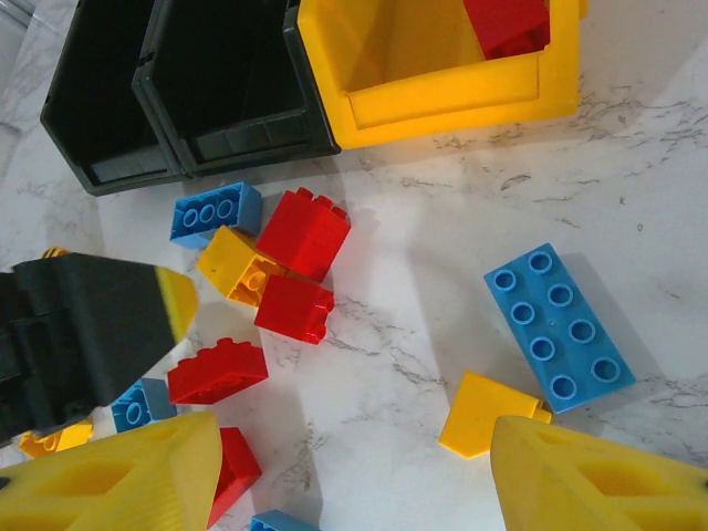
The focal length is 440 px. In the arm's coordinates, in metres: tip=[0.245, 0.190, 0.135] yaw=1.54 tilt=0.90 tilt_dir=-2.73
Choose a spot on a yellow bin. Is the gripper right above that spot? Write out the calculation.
Yellow bin: at (402, 69)
Going straight down, the gripper lands at: (469, 435)
Gap right in the picture ≈ -0.028 m
Gap up in the picture ≈ 0.212 m
Picture right, in the arm's axes = (cos(yaw), sin(yaw)) = (cos(1.54), sin(1.54)) = (0.031, 1.000)
Picture up, in the arm's axes = (-sin(yaw), cos(yaw)) = (-1.000, 0.031)
Move = gap right * picture right + gap up * picture up = -0.028 * (0.031, 1.000) + 0.212 * (-1.000, 0.031) = (-0.213, -0.021) m
Target = tip + move = (0.245, 0.190) + (-0.213, -0.021) = (0.032, 0.169) m
Length of the move = sqrt((-0.213)^2 + (-0.021)^2) = 0.214 m
Lined up (within 0.02 m)? 0.214 >= 0.02, so no
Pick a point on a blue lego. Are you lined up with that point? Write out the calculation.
Blue lego: at (573, 358)
Going straight down, the gripper lands at: (469, 435)
Gap right in the picture ≈ 0.040 m
Gap up in the picture ≈ 0.028 m
Picture right, in the arm's axes = (cos(yaw), sin(yaw)) = (cos(1.54), sin(1.54)) = (0.031, 1.000)
Picture up, in the arm's axes = (-sin(yaw), cos(yaw)) = (-1.000, 0.031)
Move = gap right * picture right + gap up * picture up = 0.040 * (0.031, 1.000) + 0.028 * (-1.000, 0.031) = (-0.027, 0.041) m
Target = tip + move = (0.245, 0.190) + (-0.027, 0.041) = (0.218, 0.231) m
Length of the move = sqrt((-0.027)^2 + 0.041^2) = 0.049 m
Lined up (within 0.02 m)? 0.049 >= 0.02, so no
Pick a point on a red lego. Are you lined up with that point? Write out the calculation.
Red lego: at (305, 231)
Going straight down, the gripper lands at: (469, 435)
Gap right in the picture ≈ -0.077 m
Gap up in the picture ≈ 0.103 m
Picture right, in the arm's axes = (cos(yaw), sin(yaw)) = (cos(1.54), sin(1.54)) = (0.031, 1.000)
Picture up, in the arm's axes = (-sin(yaw), cos(yaw)) = (-1.000, 0.031)
Move = gap right * picture right + gap up * picture up = -0.077 * (0.031, 1.000) + 0.103 * (-1.000, 0.031) = (-0.105, -0.074) m
Target = tip + move = (0.245, 0.190) + (-0.105, -0.074) = (0.140, 0.116) m
Length of the move = sqrt((-0.105)^2 + (-0.074)^2) = 0.128 m
Lined up (within 0.02 m)? 0.128 >= 0.02, so no
